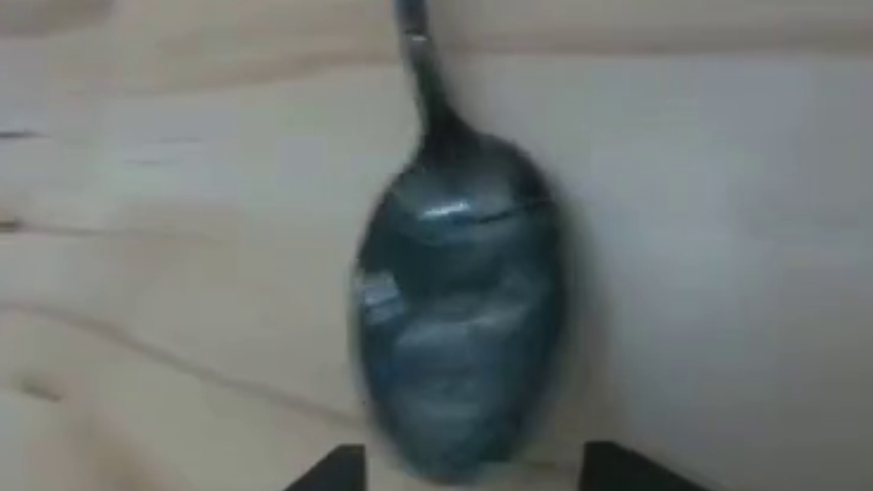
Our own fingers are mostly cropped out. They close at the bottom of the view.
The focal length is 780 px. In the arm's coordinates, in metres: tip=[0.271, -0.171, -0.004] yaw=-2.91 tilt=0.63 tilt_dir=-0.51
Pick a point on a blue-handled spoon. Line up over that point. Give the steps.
Blue-handled spoon: pixel (454, 335)
Where the gripper would land: (480, 471)
Offset right in the image ~ -0.002 m
Offset up in the image ~ 0.019 m
Image right, in the arm's axes = (cos(yaw), sin(yaw)) = (cos(-2.91), sin(-2.91)) = (-0.973, -0.230)
Image up, in the arm's axes = (-sin(yaw), cos(yaw)) = (0.230, -0.973)
Move = offset right * image right + offset up * image up = -0.002 * (-0.973, -0.230) + 0.019 * (0.230, -0.973) = (0.006, -0.018) m
New position = tip + move = (0.271, -0.171) + (0.006, -0.018) = (0.277, -0.189) m
Distance to move = sqrt(0.006**2 + (-0.018)**2) = 0.019 m
Lined up already (within 0.02 m)? 0.019 < 0.02, so yes
